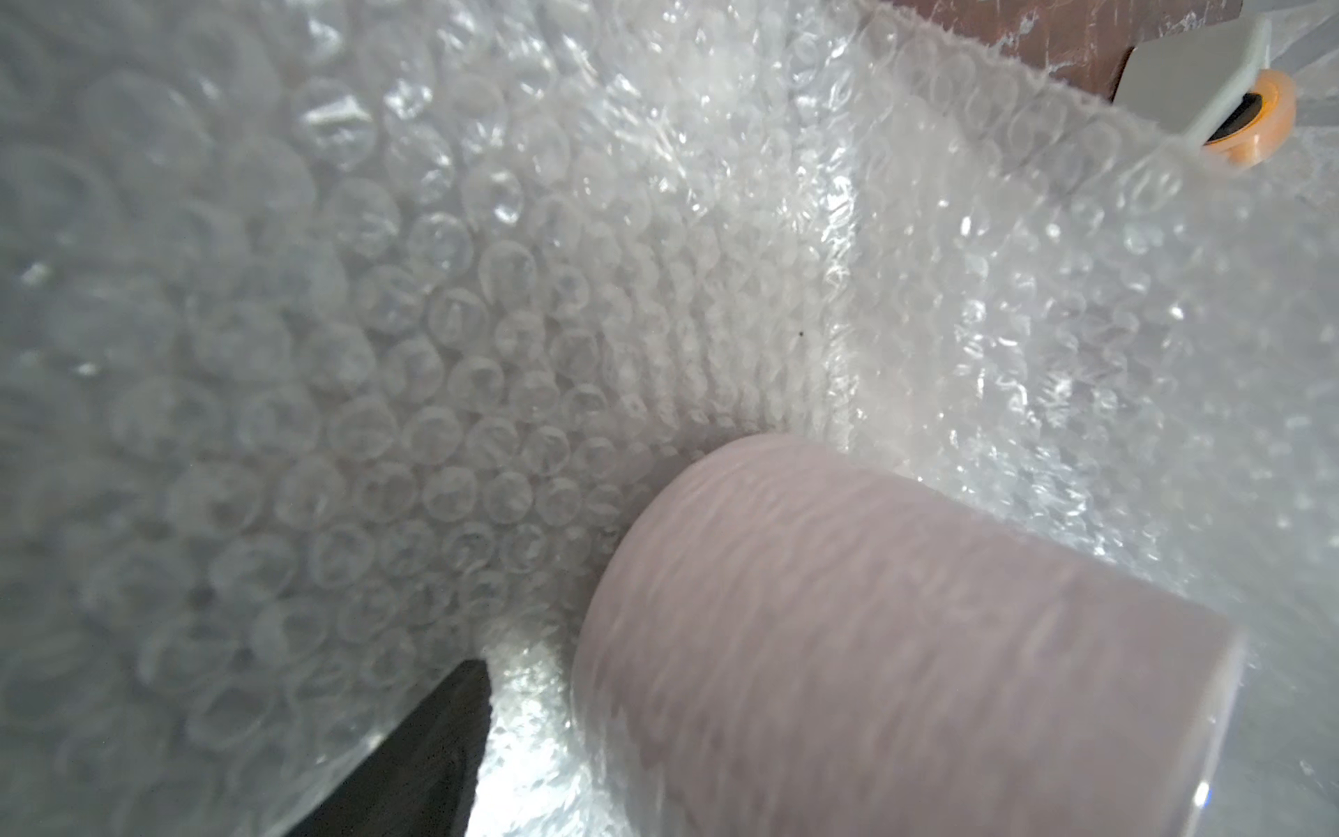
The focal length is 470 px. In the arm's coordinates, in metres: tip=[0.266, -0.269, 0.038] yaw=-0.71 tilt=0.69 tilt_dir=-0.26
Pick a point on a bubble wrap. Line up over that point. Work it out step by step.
Bubble wrap: pixel (420, 263)
Going straight down, the gripper lands at: (611, 624)
Error right in the picture ≈ -0.034 m
Error up in the picture ≈ 0.076 m
Picture right, in the arm's axes = (cos(yaw), sin(yaw)) = (cos(-0.71), sin(-0.71)) = (0.758, -0.652)
Picture up, in the arm's axes = (-sin(yaw), cos(yaw)) = (0.652, 0.758)
Move = error right * picture right + error up * picture up = -0.034 * (0.758, -0.652) + 0.076 * (0.652, 0.758) = (0.024, 0.080) m
Target = tip + move = (0.266, -0.269) + (0.024, 0.080) = (0.290, -0.189) m
Distance to move = sqrt(0.024^2 + 0.080^2) = 0.084 m
Lined up before moving (within 0.02 m)? 0.084 >= 0.02, so no
